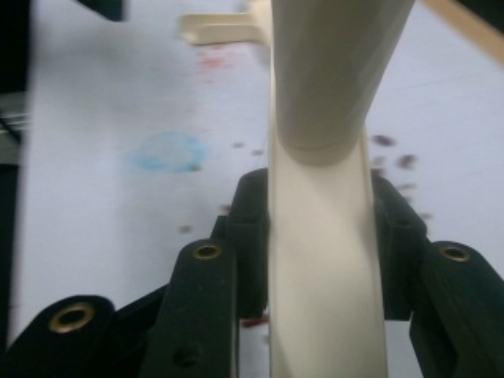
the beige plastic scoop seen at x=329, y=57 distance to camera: 0.082 m
